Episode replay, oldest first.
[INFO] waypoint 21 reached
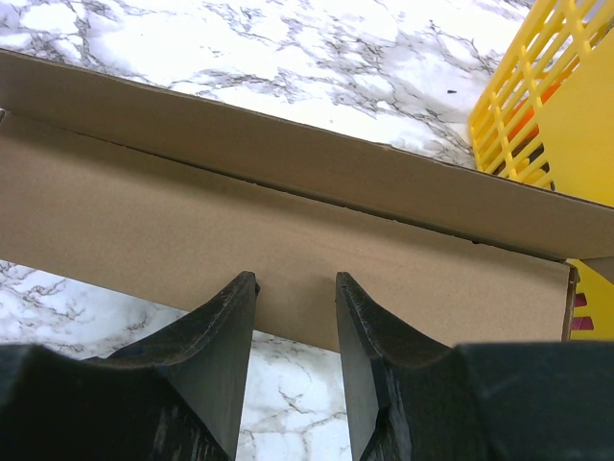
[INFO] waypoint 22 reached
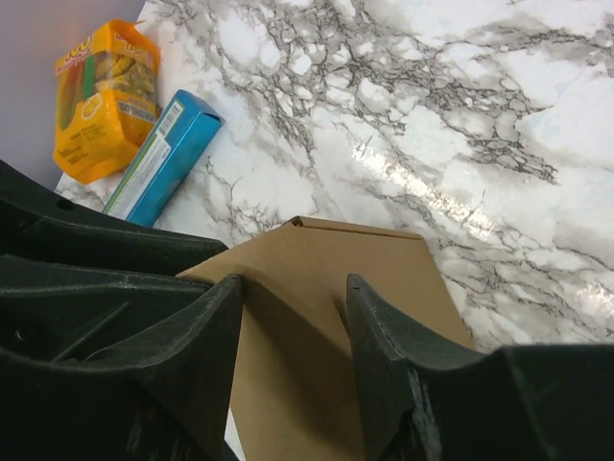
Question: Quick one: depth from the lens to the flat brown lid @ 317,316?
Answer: 14.6 cm

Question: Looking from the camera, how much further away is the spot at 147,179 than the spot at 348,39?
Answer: 5.8 cm

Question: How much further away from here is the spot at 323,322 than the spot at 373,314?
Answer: 4.7 cm

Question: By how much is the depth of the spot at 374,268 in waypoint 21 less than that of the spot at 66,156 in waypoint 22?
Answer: 30.3 cm

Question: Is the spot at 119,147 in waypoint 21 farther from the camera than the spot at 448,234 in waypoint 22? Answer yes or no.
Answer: no

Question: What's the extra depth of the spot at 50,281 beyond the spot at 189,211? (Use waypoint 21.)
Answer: 16.0 cm

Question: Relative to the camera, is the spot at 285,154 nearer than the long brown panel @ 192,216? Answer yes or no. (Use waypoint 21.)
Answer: yes

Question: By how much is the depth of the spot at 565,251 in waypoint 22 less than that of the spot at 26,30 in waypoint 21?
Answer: 11.9 cm

